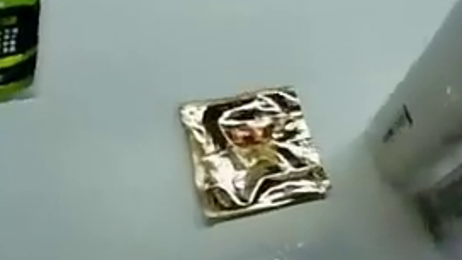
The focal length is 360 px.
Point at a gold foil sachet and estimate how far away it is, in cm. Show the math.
Pixel: (257, 162)
Endpoints: (194, 164), (310, 138)
Size in the image = √((310 - 194)² + (164 - 138)²) = 119 px
Physical size ≈ 6.2 cm
Depth = focal length × physical size / size in the image = 360 × 6.2 / 119 = 18.8 cm
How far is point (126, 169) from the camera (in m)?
0.165
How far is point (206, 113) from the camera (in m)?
0.186
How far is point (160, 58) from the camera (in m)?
0.201
